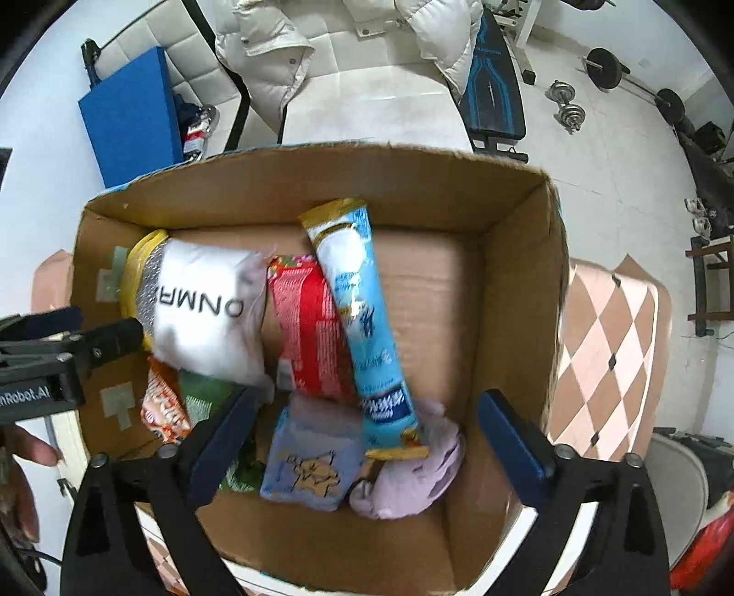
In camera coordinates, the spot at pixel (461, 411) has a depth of 203 millimeters.
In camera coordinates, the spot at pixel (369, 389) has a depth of 160 millimeters.
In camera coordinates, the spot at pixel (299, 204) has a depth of 171 millimeters.
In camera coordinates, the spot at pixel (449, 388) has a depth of 204 millimeters.
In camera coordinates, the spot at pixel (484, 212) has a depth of 153 millimeters.
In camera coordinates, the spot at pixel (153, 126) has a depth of 436 millimeters.
